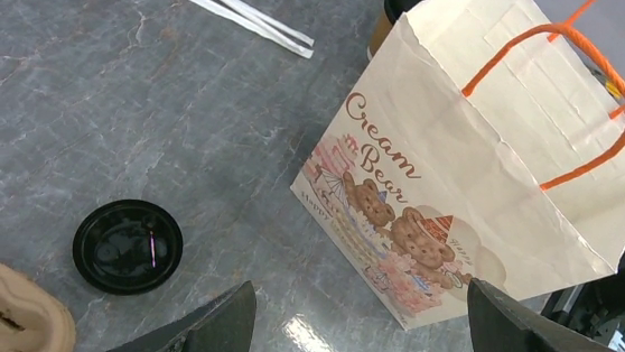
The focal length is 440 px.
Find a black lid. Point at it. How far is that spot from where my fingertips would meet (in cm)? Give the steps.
Where the fingertips would meet: pixel (360, 292), depth ≈ 14.9 cm
Black lid: pixel (128, 241), depth ≈ 41.1 cm
Ahead = object depth - fingertip depth = 41.1 - 14.9 = 26.2 cm
Right of the fingertips ≈ -22.2 cm
Down from the fingertips ≈ -1.4 cm
Distance = √(ahead² + right² + down²) = √(26.2² + (-22.2)² + (-1.4)²) = 34.4 cm
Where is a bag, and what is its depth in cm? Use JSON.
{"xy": [419, 179], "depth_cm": 32.7}
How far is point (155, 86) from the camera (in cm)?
47.1
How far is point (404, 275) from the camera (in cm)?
42.0
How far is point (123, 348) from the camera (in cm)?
9.1
